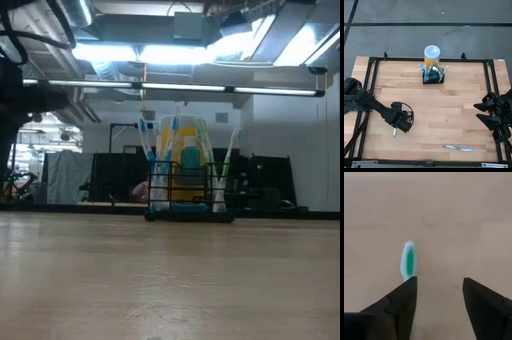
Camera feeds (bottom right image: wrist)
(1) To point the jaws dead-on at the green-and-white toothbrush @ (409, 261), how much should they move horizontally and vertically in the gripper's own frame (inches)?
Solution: left 1, up 0
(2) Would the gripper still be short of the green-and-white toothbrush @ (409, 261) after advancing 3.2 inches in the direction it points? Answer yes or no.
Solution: no
